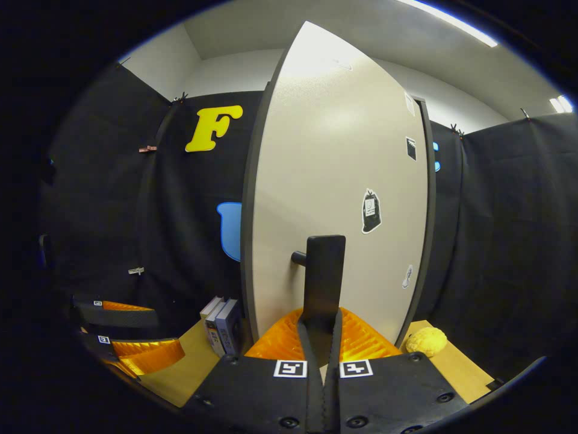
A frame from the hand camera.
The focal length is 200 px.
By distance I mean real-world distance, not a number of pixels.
1. How far is the point at column 434, row 315 to the point at column 387, row 137? Tell me briefly.
Straight line: 134.3 cm.
2. how far away is the point at column 434, row 315 from the camera in this shot
Tell me briefly.
Approximately 84.6 cm.
3. How much distance separates the camera from the point at column 387, row 137? Tell me briefly.
Roughly 22.8 cm.
4. How much farther from the viewer is the point at column 204, row 303 than the point at column 297, row 158? Tell me briefly.
Estimated 65.0 cm.
